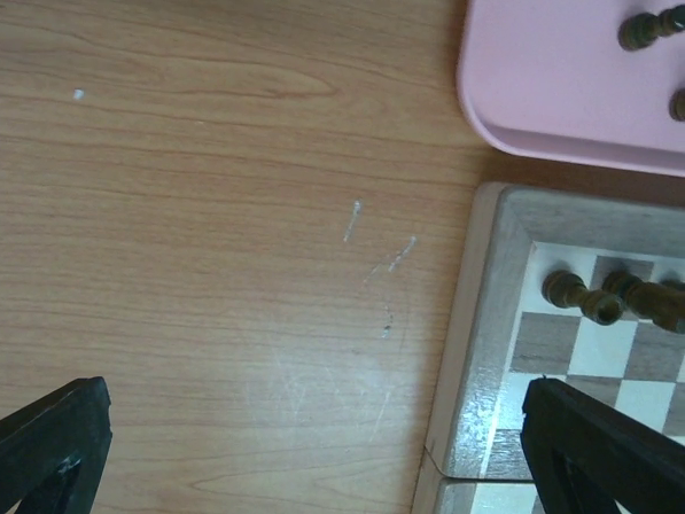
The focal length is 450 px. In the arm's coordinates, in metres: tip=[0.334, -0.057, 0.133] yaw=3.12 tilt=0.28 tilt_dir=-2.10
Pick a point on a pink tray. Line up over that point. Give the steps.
Pink tray: pixel (551, 88)
Where the gripper would land: (281, 271)
Offset right in the image ~ 0.126 m
Offset up in the image ~ 0.084 m
Image right, in the arm's axes = (cos(yaw), sin(yaw)) = (cos(3.12), sin(3.12)) = (-1.000, 0.022)
Image up, in the arm's axes = (-sin(yaw), cos(yaw)) = (-0.022, -1.000)
Move = offset right * image right + offset up * image up = 0.126 * (-1.000, 0.022) + 0.084 * (-0.022, -1.000) = (-0.128, -0.081) m
Target = tip + move = (0.334, -0.057) + (-0.128, -0.081) = (0.206, -0.138) m
Distance to move = sqrt((-0.128)**2 + (-0.081)**2) = 0.151 m
Already lined up (within 0.02 m)? 0.151 >= 0.02, so no
